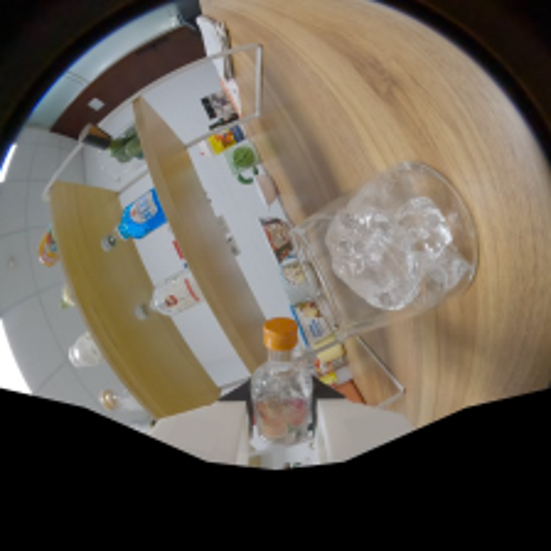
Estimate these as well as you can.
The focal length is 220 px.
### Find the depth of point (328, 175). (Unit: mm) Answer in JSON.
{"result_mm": 209}

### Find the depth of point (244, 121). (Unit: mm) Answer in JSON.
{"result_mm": 320}

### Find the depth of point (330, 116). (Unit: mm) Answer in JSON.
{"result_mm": 134}

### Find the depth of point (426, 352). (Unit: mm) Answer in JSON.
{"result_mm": 150}

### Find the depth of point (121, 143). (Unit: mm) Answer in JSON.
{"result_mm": 141}

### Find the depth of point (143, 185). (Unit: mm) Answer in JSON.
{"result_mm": 1782}

